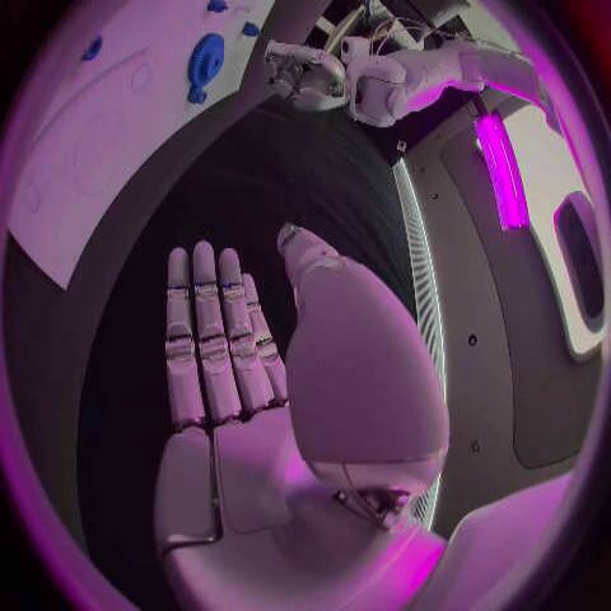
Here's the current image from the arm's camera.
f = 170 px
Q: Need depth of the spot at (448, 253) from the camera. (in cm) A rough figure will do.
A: 130
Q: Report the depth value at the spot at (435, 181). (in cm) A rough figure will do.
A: 150
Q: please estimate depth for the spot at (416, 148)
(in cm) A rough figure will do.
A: 180
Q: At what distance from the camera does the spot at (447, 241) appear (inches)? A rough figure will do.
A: 52
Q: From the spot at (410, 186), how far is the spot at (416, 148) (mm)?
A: 622
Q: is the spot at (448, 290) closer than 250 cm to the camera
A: Yes.
